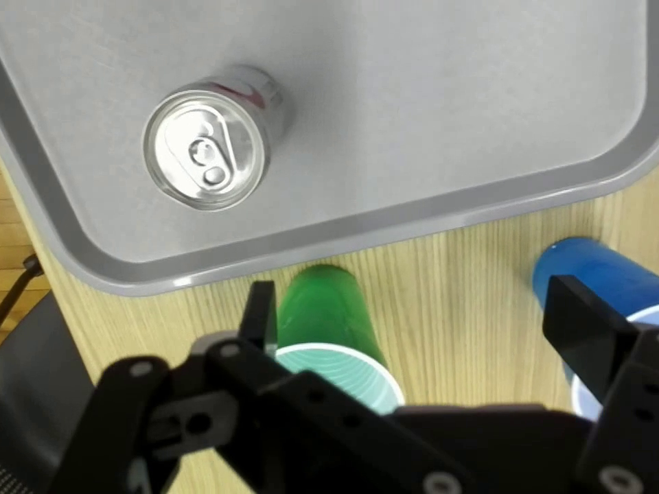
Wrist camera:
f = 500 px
1. In this image, which is closer: the spot at 54,331 or the spot at 192,149?
the spot at 192,149
2. Not the pixel distance, the real one: how far is the spot at 54,331 from the spot at 484,263?
65.0 cm
3. Which of these two is further from the camera: the spot at 265,118, the spot at 522,215?
the spot at 522,215
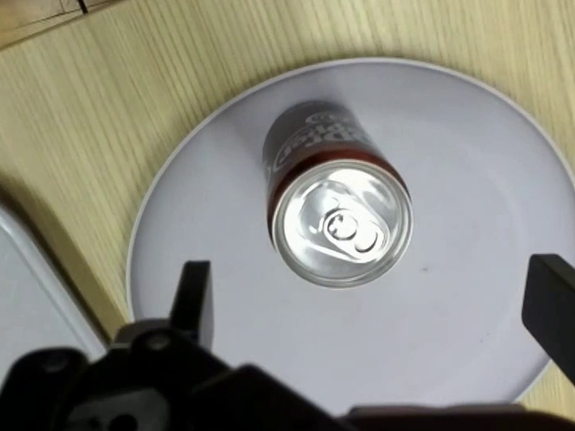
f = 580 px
4. Not the pixel distance, the real one: how far is the spot at 3,342 from the spot at 412,307?
25.4 cm
5. Which of these two is further from the camera: the spot at 447,102, the spot at 357,298?
the spot at 357,298
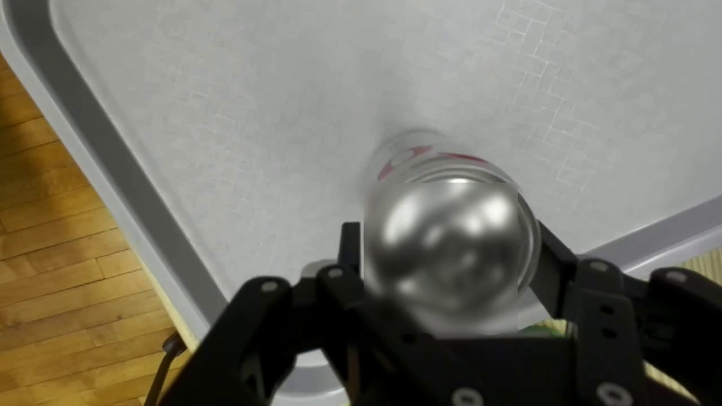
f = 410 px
6. Not the pixel distance, the real one: how far is the spot at 260,292 from the spot at 469,175?
7.3 cm
7. Which of these two is further from the camera: the spot at 689,65, the spot at 384,328?
the spot at 689,65
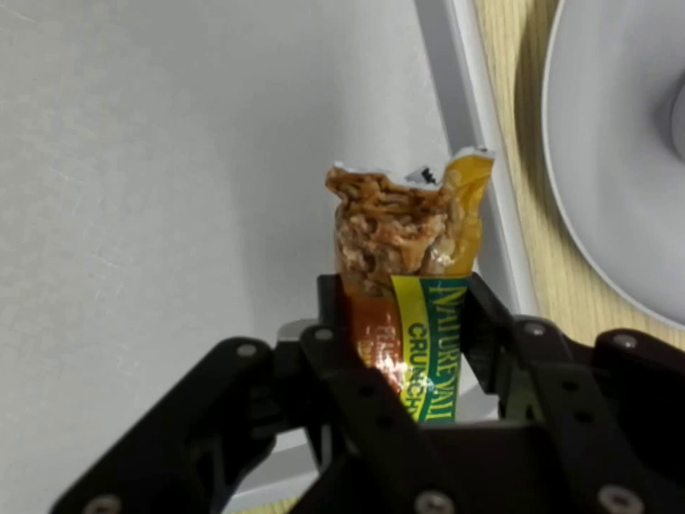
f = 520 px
8. Not the pixel distance, the real one: how far is the spot at 33,74 from the spot at 1,270?
9.9 cm
9. Which of these two is further from the camera: the spot at 496,467, the spot at 363,239?
the spot at 363,239
